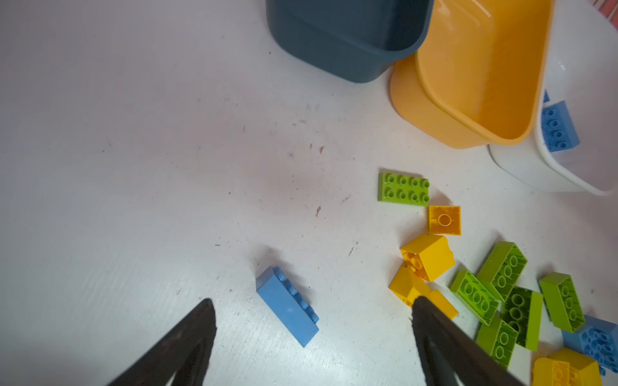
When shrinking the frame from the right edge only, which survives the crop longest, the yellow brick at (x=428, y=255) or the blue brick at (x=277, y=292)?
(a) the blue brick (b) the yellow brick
a
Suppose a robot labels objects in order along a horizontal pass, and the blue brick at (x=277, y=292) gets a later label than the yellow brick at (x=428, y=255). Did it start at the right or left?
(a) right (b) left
a
